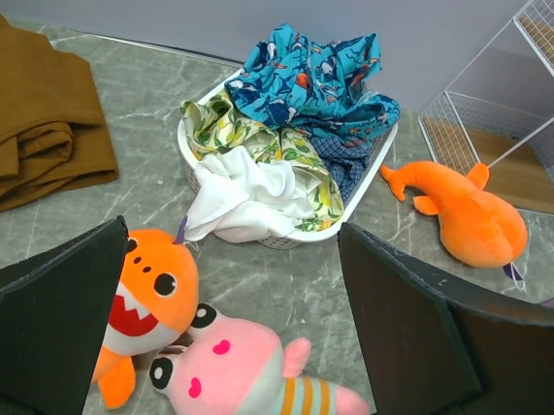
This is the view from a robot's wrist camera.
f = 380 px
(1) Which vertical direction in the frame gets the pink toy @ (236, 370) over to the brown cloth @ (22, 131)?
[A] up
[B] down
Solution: [A] up
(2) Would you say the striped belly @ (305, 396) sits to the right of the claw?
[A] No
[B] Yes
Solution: [B] Yes
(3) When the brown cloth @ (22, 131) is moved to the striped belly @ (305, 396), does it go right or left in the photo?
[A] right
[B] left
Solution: [A] right
